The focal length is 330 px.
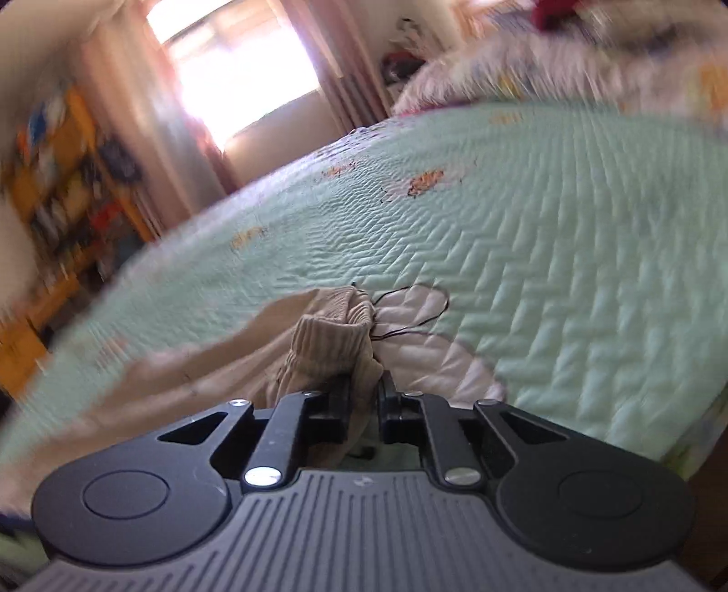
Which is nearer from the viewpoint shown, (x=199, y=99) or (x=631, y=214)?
(x=631, y=214)

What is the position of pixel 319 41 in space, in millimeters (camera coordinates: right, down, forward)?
(-335, -1910, 2001)

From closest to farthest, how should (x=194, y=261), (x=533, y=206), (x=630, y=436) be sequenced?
(x=630, y=436), (x=533, y=206), (x=194, y=261)

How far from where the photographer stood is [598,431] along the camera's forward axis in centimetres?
10.0

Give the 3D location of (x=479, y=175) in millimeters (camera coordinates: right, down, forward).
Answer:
(132, -139, 357)

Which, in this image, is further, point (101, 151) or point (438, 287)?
point (101, 151)

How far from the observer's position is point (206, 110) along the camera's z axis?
7.087 ft

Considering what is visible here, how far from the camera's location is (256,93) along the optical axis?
2.25 metres

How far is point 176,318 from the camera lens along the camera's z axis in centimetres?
41.2

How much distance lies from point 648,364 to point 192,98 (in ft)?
9.43

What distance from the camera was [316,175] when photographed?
0.83 m

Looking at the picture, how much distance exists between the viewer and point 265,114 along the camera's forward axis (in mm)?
2269

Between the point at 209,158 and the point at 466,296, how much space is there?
2.57m

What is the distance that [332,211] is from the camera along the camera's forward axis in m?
0.48

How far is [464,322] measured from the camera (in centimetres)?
18.3

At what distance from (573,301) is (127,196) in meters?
2.67

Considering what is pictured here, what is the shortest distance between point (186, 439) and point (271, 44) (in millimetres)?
2997
